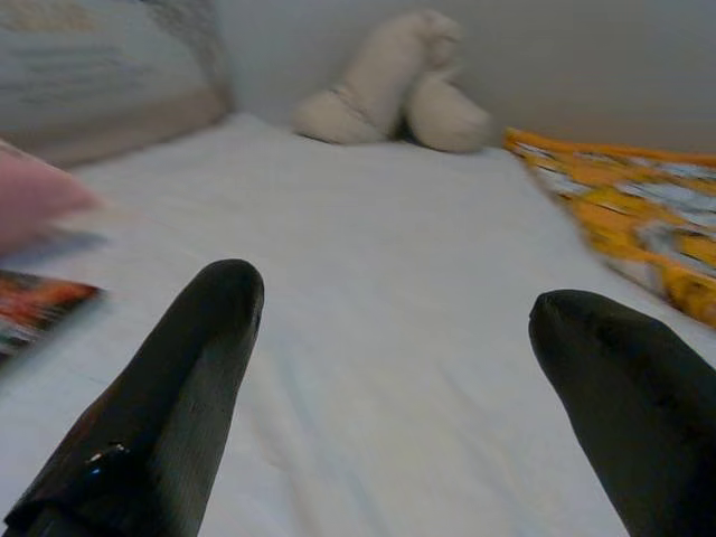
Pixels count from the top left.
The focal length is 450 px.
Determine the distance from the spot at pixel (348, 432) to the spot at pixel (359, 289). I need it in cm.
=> About 18.8 centimetres
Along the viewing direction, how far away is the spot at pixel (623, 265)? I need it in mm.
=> About 539 millimetres
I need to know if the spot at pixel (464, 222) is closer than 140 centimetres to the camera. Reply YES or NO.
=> YES
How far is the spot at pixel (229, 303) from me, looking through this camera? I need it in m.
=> About 0.087 metres
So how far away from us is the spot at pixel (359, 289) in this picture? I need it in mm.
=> About 462 millimetres
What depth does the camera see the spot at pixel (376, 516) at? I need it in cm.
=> About 24.6 centimetres
